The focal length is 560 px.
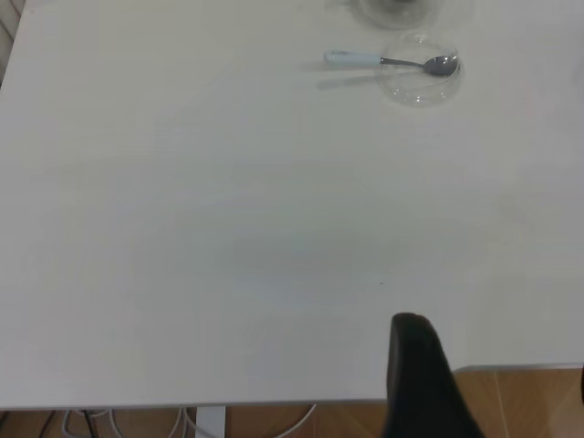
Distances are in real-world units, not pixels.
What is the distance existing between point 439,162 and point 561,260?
13.7 centimetres

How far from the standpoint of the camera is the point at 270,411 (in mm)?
1206

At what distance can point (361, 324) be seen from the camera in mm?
462

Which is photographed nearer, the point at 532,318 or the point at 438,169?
the point at 532,318

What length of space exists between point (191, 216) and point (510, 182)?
0.295 meters

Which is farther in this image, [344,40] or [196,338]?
[344,40]

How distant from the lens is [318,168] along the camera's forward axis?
0.531 metres

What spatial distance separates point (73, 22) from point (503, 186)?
19.11 inches

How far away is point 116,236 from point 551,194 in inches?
15.55

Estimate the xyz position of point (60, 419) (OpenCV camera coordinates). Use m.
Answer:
(-0.523, 0.428, 1.244)

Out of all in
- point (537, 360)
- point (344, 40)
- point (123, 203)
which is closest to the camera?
point (537, 360)

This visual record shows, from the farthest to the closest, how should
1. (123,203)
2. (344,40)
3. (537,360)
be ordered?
(344,40), (123,203), (537,360)

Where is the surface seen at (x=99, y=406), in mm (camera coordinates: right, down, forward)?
(-154, 141, 438)

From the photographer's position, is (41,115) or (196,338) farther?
(41,115)

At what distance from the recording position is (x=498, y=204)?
1.669 feet

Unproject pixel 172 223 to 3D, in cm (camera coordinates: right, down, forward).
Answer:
(-11.4, -0.2, 50.9)

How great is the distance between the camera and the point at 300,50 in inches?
23.54

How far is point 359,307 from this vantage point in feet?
1.538

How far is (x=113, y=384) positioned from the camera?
445 millimetres

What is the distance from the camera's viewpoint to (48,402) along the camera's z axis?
44.0 centimetres

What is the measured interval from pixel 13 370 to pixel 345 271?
0.281m

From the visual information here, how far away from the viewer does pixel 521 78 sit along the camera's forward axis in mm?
573

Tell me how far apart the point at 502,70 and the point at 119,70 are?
396 millimetres
